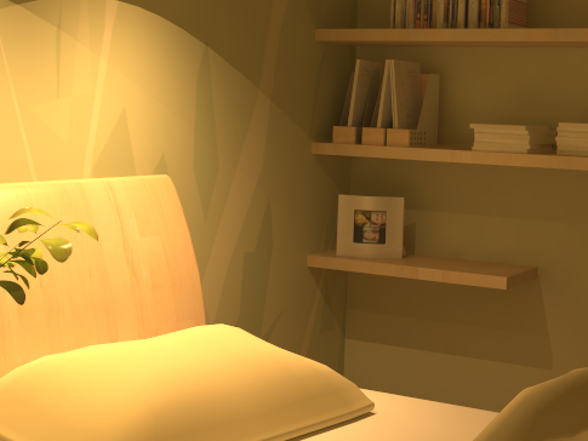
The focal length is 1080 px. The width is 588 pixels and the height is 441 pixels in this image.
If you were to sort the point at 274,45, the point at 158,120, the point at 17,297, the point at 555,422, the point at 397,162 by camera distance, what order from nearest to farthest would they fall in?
1. the point at 17,297
2. the point at 555,422
3. the point at 158,120
4. the point at 274,45
5. the point at 397,162

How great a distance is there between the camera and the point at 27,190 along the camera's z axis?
102 inches

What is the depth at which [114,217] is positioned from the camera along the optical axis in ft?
9.17

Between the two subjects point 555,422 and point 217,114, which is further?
point 217,114

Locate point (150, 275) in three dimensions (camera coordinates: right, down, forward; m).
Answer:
(-0.37, 0.14, 2.85)

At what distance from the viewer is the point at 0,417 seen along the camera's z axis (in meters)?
2.21

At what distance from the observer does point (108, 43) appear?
9.41ft

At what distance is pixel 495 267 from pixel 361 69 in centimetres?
83

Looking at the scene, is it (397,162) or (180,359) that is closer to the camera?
(180,359)

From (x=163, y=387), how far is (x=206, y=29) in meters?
1.37

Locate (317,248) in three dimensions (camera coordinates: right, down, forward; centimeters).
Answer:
(8, 10, 389)

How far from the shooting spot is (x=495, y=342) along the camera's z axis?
3.80m

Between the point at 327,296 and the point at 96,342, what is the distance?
1466 millimetres

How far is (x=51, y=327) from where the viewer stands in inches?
99.7

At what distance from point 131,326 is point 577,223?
163 centimetres

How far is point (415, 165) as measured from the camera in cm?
392

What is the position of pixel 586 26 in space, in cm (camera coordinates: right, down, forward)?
(99, -66, 354)

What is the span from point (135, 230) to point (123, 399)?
778 millimetres

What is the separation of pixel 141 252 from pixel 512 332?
4.98 feet

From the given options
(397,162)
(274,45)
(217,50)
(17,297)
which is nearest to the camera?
(17,297)

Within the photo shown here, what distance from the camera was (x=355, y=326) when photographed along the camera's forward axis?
13.4 ft

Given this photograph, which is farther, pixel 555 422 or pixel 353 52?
pixel 353 52

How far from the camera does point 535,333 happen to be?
3.72m
